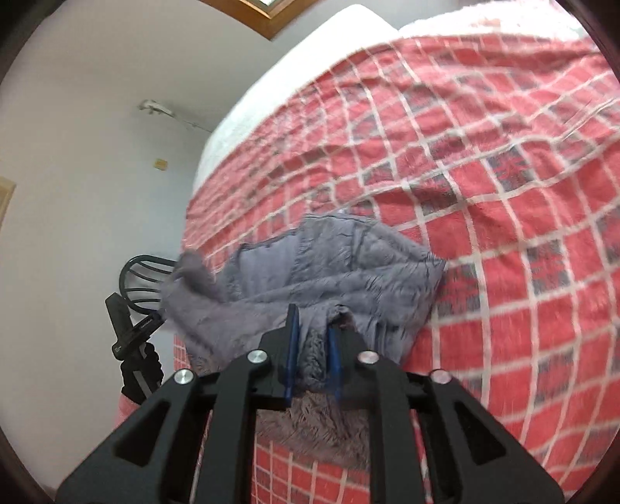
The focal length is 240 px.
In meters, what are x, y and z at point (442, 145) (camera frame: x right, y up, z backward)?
(0.148, 0.123, -0.217)

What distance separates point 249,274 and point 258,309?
0.766ft

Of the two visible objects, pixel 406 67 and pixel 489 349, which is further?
pixel 406 67

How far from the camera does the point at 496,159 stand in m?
0.171

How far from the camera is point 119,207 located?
1.122m

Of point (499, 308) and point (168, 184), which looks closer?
point (499, 308)

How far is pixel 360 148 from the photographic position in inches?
11.86

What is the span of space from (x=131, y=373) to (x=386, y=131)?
0.560 meters

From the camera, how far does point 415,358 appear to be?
19.2 cm

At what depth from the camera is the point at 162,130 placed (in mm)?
1392

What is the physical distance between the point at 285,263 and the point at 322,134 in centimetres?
22.5

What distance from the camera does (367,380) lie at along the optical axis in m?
0.070

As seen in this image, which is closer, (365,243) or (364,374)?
(364,374)

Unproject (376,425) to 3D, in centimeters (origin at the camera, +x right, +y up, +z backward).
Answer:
(1.8, -4.6, -5.1)

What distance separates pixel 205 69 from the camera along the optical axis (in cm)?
117.4

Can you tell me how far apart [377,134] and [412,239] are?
16.1 centimetres

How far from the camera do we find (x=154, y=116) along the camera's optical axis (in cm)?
133.1

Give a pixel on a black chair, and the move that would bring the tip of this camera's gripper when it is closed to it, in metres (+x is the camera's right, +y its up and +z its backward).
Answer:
(143, 275), offset (-0.970, -0.084, -1.019)
